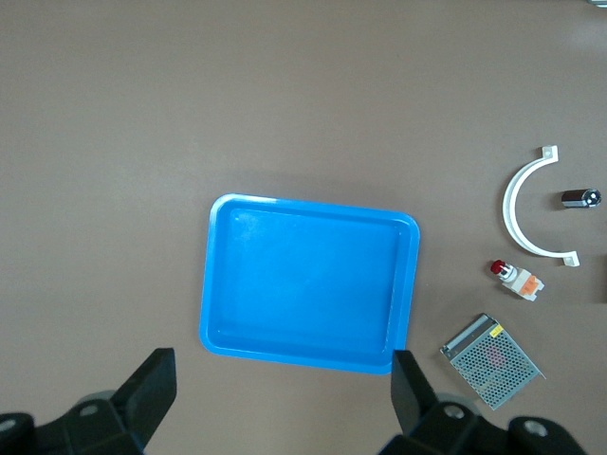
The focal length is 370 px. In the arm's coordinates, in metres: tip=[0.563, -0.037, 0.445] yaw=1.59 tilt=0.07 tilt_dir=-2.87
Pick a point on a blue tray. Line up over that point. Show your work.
Blue tray: pixel (308, 280)
Spot straight below the gripper: (305, 263)
Error right in the picture ≈ 0.004 m
Error up in the picture ≈ -0.029 m
Picture right, in the arm's axes = (cos(yaw), sin(yaw)) = (cos(1.59), sin(1.59)) = (-0.019, 1.000)
Picture up, in the arm's axes = (-sin(yaw), cos(yaw)) = (-1.000, -0.019)
Move = error right · picture right + error up · picture up = 0.004 · (-0.019, 1.000) + (-0.029) · (-1.000, -0.019) = (0.029, 0.005) m
Goal = tip + move = (0.563, -0.037) + (0.029, 0.005) = (0.592, -0.032) m
Length of the move = √(0.029² + 0.005²) = 0.029 m
Already lined up (within 0.02 m)? 0.029 ≥ 0.02, so no
